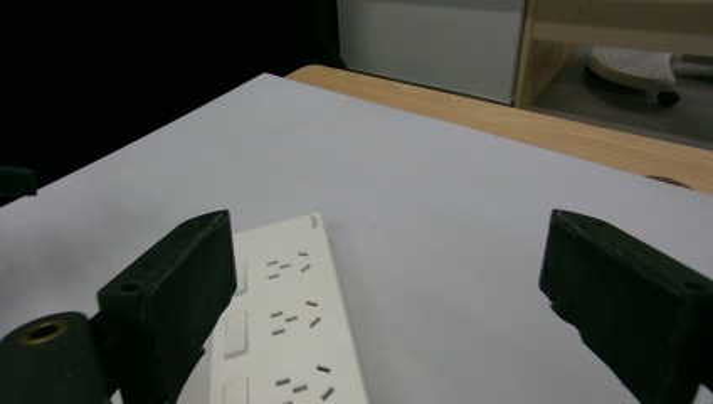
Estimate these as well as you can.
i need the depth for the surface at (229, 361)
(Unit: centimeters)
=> 21.3
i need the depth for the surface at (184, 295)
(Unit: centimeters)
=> 7.1
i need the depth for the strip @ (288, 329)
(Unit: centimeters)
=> 22.3
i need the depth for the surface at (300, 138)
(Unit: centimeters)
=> 43.6
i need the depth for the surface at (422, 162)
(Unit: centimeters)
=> 36.7
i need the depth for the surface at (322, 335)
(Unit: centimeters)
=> 21.7
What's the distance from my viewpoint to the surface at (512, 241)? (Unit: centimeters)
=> 27.7
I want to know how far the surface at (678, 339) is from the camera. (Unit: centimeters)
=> 6.2
